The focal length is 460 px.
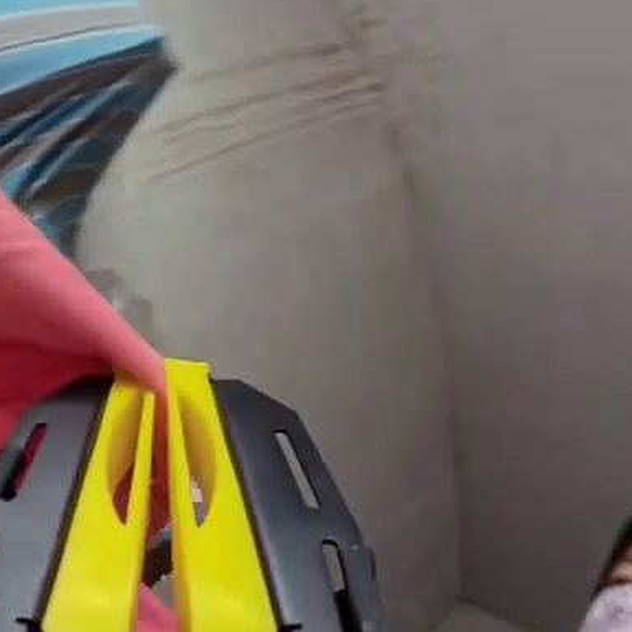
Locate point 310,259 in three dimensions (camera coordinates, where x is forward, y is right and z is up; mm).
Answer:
(1950, -19, 233)

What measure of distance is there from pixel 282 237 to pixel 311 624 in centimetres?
181.7

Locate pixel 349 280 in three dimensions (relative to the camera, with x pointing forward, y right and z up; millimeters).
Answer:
(2120, 154, 157)

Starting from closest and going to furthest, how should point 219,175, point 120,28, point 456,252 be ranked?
point 120,28 → point 219,175 → point 456,252

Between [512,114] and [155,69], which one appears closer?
[155,69]

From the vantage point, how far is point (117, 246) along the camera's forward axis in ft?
4.497

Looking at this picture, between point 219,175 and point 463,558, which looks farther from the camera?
point 463,558

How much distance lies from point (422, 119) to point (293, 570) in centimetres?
243.2

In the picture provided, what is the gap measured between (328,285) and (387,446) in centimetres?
93.1

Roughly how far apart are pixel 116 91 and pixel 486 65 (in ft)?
5.675

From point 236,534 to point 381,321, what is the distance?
2.237 m

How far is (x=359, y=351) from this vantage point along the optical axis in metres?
2.185

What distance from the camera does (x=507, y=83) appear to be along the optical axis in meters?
1.878

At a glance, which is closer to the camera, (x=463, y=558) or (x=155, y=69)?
(x=155, y=69)

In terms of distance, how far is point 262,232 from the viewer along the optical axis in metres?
1.772

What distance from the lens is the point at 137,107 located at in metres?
0.852

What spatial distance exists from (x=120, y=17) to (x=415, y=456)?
246.0 centimetres

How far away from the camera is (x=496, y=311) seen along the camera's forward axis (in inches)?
95.02

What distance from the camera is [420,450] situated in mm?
2613

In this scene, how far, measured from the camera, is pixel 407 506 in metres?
2.583

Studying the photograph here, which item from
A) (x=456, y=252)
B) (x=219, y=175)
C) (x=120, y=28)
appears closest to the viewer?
(x=120, y=28)

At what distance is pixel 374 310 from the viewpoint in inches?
88.56

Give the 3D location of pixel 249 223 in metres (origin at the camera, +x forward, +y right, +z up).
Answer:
(1.727, -0.237, 0.349)
